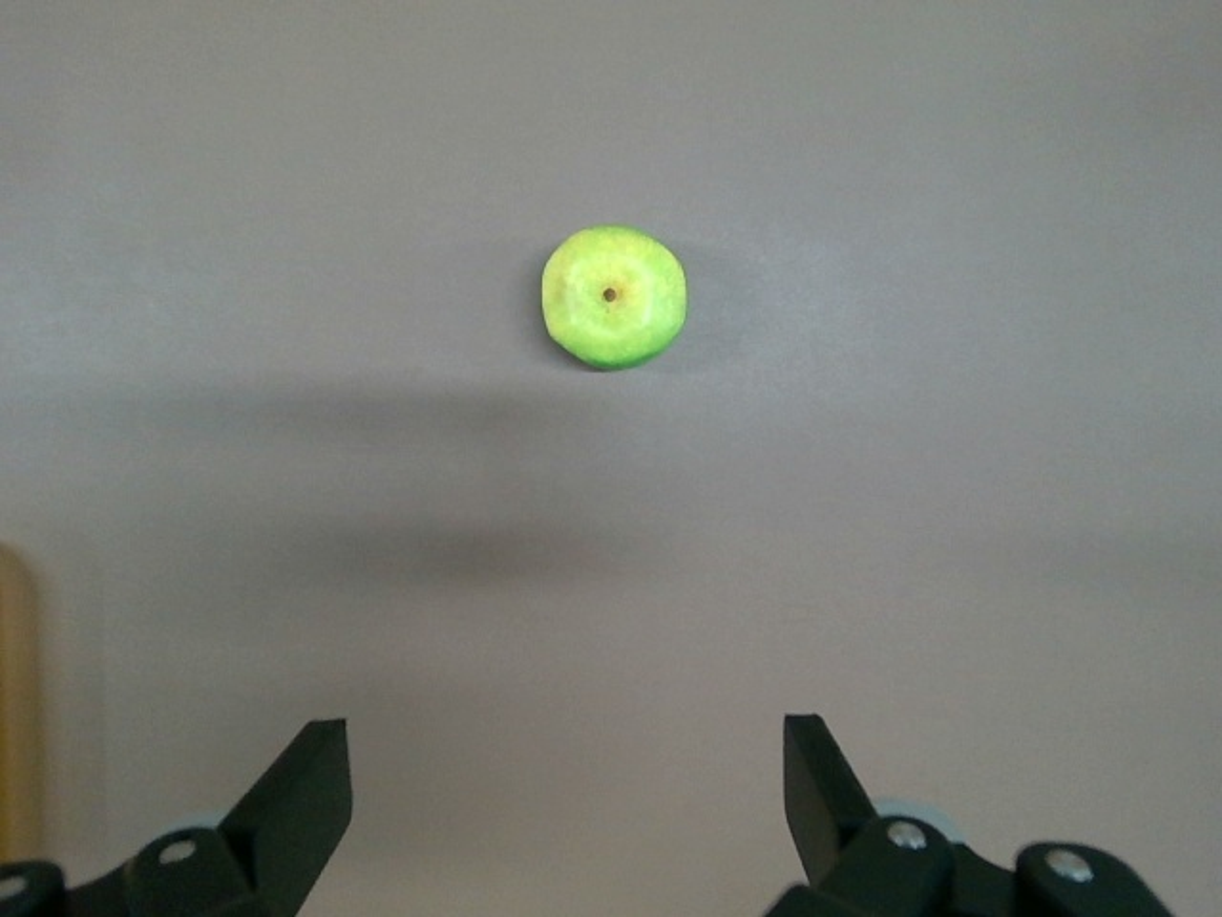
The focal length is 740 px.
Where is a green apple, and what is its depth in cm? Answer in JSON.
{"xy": [613, 281], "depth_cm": 38.3}
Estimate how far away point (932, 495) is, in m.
0.47
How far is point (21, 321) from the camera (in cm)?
44.5
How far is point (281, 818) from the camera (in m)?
0.12
